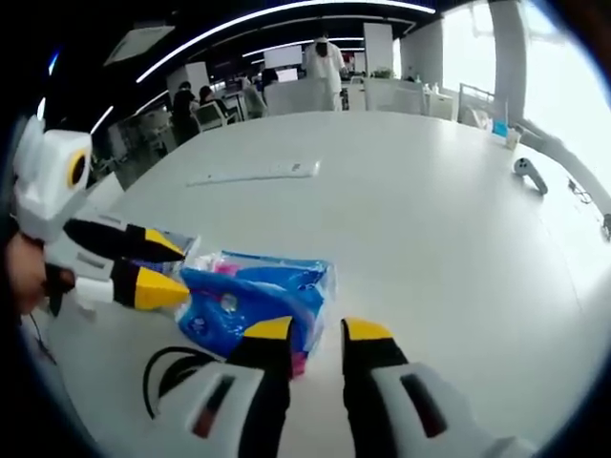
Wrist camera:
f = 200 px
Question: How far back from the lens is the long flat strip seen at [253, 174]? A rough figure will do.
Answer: 14 inches

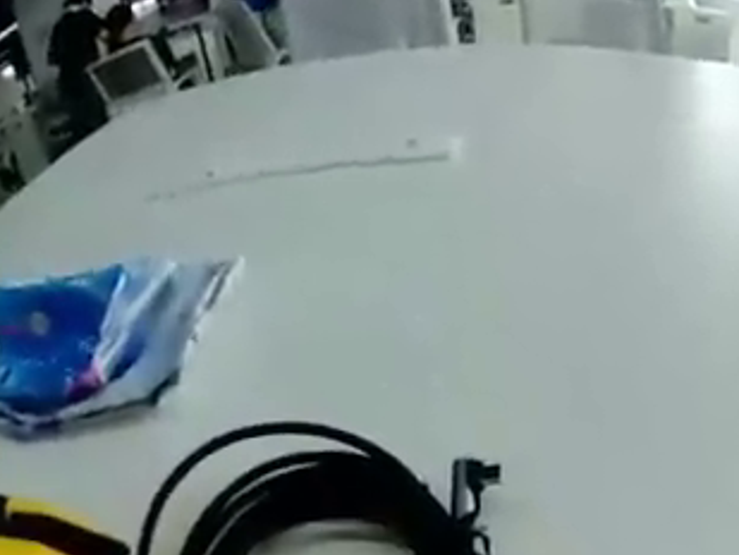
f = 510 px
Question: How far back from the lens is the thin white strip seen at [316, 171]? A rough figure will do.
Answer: 17 inches

